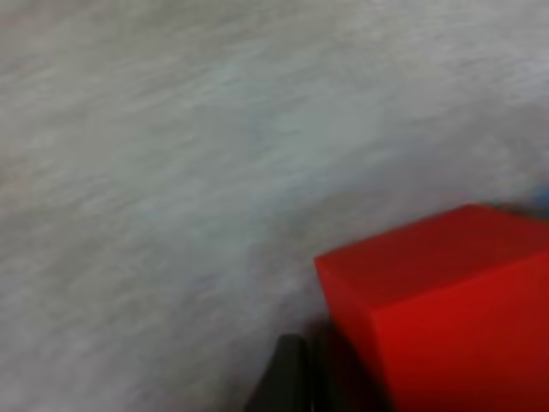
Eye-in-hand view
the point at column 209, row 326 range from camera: 12.0cm
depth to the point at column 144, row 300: 11.6cm
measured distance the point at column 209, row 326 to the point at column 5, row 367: 4.4cm
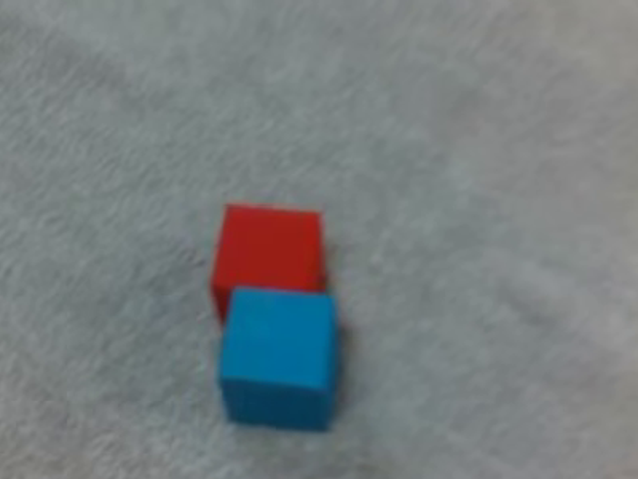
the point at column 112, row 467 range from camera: 36.1cm
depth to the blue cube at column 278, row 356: 33.5cm
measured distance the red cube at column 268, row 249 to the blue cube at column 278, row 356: 4.1cm
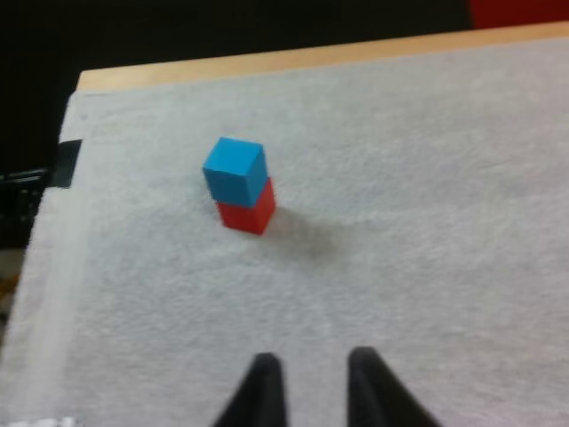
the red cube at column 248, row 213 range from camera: 46.4cm
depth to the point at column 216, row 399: 39.2cm
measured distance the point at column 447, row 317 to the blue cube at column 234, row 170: 20.3cm
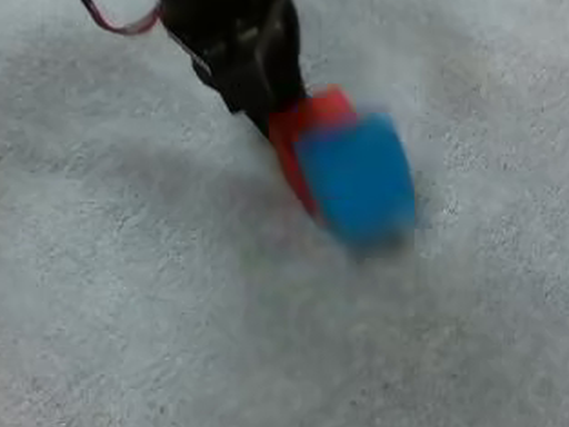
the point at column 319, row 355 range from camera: 48.6cm
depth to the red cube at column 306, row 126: 51.0cm
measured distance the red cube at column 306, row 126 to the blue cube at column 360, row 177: 4.1cm
